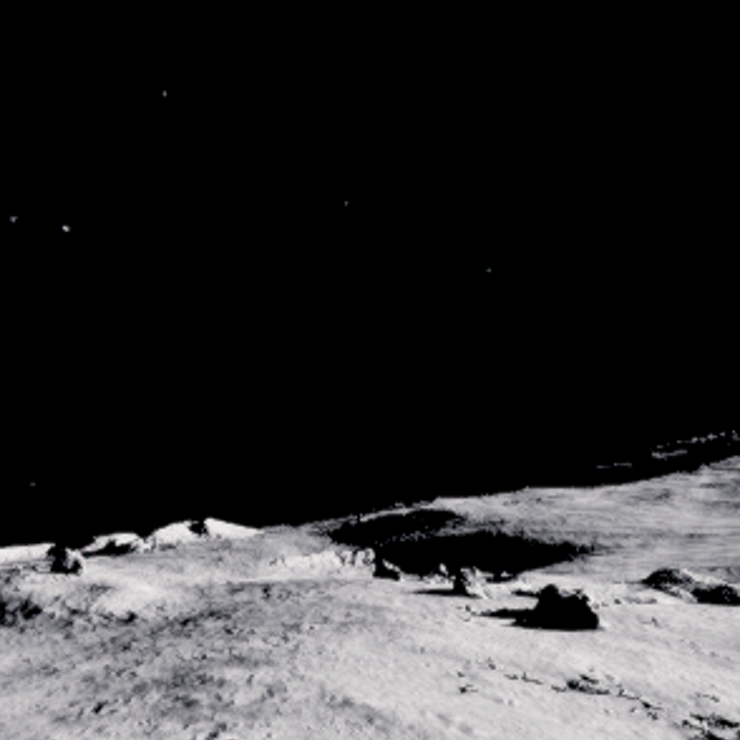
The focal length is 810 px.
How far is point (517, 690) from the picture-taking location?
3217 cm

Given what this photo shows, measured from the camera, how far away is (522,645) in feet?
141

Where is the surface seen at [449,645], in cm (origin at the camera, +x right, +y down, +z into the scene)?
(430, 1510, 4119)

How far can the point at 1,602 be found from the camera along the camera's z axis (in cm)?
7345

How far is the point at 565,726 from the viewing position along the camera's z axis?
2765cm

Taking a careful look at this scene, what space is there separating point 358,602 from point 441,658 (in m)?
19.7

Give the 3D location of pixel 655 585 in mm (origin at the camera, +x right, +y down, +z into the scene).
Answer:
(28265, 21747, 75061)

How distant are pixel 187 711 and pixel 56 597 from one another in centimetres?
5192

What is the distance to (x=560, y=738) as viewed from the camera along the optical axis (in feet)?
84.9

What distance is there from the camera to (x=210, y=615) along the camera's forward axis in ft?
200

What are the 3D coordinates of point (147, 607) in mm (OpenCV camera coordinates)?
(-19805, 22044, 71510)

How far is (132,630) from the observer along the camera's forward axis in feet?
191

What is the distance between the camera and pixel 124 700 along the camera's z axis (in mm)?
30664

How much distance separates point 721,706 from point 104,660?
31814mm

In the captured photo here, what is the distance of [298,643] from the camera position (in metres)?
41.4

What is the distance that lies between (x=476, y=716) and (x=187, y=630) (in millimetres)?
29989

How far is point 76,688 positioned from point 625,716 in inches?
931
